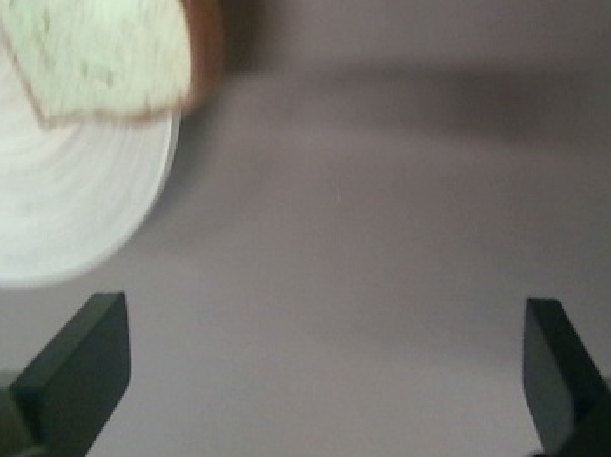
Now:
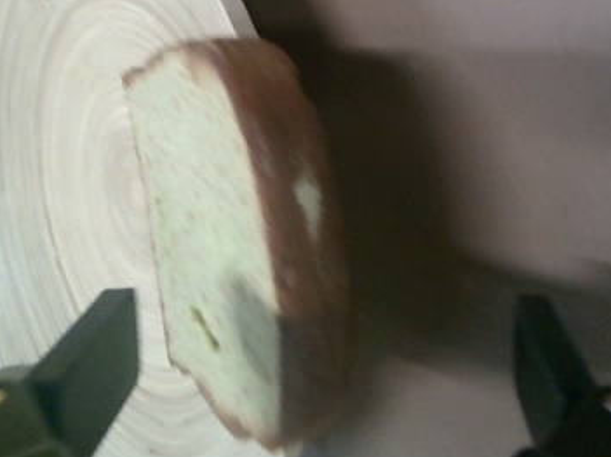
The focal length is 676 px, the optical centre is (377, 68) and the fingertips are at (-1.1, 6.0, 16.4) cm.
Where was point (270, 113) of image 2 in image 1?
out of view
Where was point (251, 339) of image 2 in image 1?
[159, 48]
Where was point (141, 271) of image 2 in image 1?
out of view
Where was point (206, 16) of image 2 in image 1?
out of view
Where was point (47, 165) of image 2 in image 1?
out of view
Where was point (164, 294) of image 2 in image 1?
[31, 74]
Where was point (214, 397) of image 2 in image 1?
[116, 111]
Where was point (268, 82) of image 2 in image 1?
out of view
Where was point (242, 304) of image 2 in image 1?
[146, 31]
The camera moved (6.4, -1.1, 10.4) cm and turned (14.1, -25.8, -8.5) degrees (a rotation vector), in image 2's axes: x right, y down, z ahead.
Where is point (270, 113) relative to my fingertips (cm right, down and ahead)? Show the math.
Match in image 1: out of view, so can't triangulate
Depth by eye ≈ 15.4 cm
Right of the camera = (x - centre x) · depth / focal length = (270 - 377) · 15.4 / 676 = -2.4 cm
Down from the camera = (y - centre y) · depth / focal length = (113 - 68) · 15.4 / 676 = 1.0 cm
Offset = (right, down, depth) - fingertips = (-2.4, 1.0, 15.4) - (-1.1, 6.0, 16.4) = (-1.3, -5.0, -1.0) cm
Between the fingers? no
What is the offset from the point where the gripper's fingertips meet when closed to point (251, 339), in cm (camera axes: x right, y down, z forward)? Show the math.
Match in image 1: (159, 48)
Lens distortion: small
With the camera's turn undone = (159, 48) rotated by (-14.1, 25.8, 8.5) degrees = (463, 207)
Shift in x = 463 - 251 = 212 px
Pixels from centre = 463 - 377 = 86 px
Depth = (focal length · move right - pixels from centre · move ahead) / shift = (676 · 6.4 - 86 · 10.4) / 212 = (4326.4 - 894.4) / 212 = 3432 / 212 = 16.2 cm
Right of the camera = (x - centre x) · depth / focal length = (251 - 377) · 16.2 / 676 = -3.0 cm
Down from the camera = (y - centre y) · depth / focal length = (339 - 68) · 16.2 / 676 = 6.5 cm
Offset = (right, down, depth) - fingertips = (-3.0, 6.5, 16.2) - (-1.1, 6.0, 16.4) = (-1.9, 0.5, -0.2) cm
Between the fingers? yes
